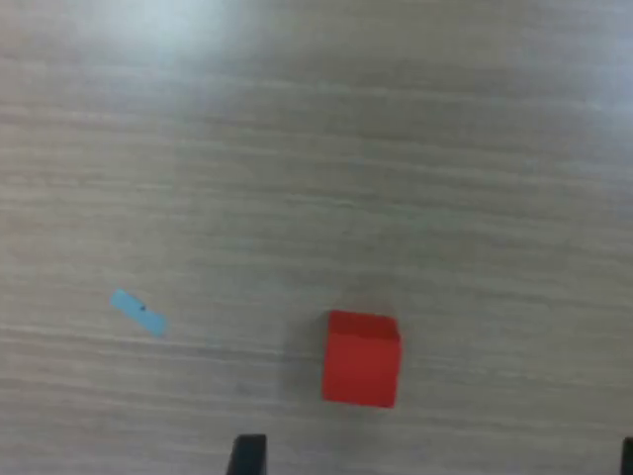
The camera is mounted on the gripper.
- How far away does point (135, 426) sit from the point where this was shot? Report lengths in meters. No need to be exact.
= 0.24
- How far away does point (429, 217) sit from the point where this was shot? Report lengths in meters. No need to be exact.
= 0.22
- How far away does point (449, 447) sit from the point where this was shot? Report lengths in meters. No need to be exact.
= 0.24
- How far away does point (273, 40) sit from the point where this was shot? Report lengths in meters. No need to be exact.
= 0.22
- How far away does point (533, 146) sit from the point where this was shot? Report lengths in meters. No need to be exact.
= 0.22
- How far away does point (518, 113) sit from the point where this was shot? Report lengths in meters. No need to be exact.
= 0.22
